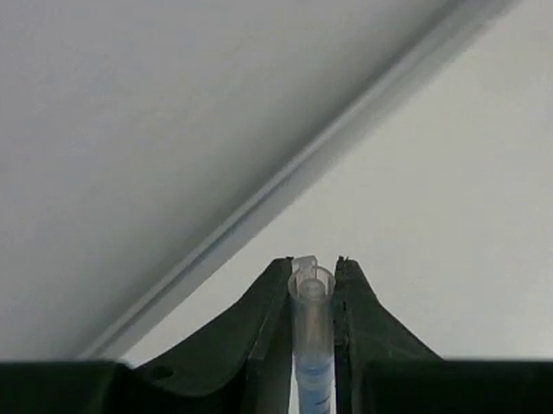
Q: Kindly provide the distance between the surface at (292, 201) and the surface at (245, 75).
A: 5.5 inches
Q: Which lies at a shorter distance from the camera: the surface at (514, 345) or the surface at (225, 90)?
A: The surface at (514, 345) sits closer.
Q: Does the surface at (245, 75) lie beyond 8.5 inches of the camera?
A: Yes.
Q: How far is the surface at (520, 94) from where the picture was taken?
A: The depth is 19.9 inches.
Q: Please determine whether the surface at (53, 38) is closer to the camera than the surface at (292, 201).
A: Yes.
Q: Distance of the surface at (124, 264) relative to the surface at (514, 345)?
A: Approximately 15.3 inches.
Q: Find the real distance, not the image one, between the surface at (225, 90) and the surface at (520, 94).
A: My estimate is 11.3 inches.
